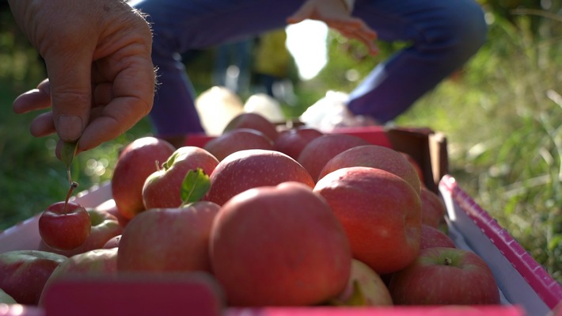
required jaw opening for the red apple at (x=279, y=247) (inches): 3.0
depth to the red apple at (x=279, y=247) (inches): 18.2
